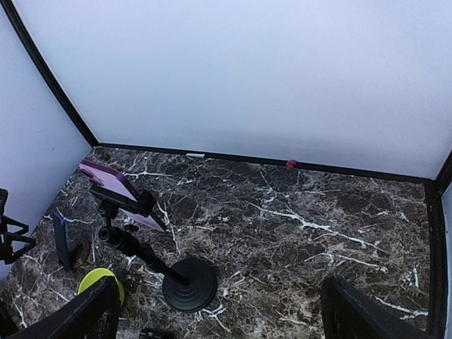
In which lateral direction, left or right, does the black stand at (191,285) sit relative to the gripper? Left.
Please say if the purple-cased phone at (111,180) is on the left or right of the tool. The purple-cased phone at (111,180)? left.
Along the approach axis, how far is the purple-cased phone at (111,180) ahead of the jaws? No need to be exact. Around 14cm to go.
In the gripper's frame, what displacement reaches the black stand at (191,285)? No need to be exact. The gripper should go 5cm to the left, 29cm down and 22cm forward.
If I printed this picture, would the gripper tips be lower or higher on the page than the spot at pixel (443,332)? The gripper tips are higher in the picture.
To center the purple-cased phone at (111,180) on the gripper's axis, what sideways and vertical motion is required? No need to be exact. Shift 11cm to the left and 2cm down.
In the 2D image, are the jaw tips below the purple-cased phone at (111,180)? Yes.
